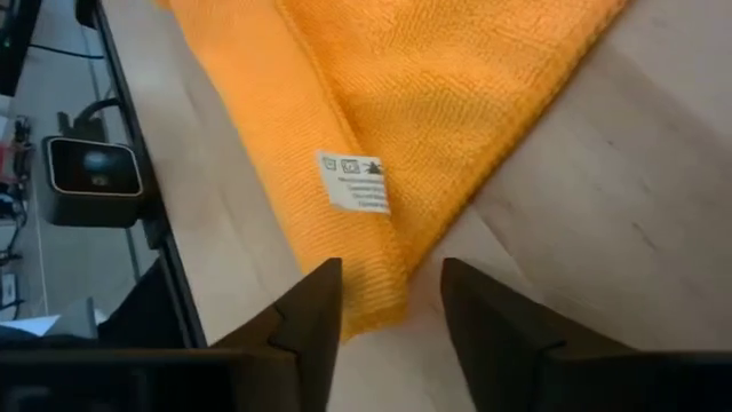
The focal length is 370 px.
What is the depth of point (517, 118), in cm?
9.6
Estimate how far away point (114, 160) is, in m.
0.218
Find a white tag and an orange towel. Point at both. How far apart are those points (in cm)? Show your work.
White tag: pixel (351, 175), depth ≈ 12.0 cm
Orange towel: pixel (410, 81), depth ≈ 11.3 cm
Offset across the image ≈ 3.3 cm
Depth offset = 12.0 − 11.3 = 0.7 cm
Total distance = √(offset across the image² + depth offset²) = √(3.3² + 0.7²) = 3.4 cm
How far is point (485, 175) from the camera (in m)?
0.102
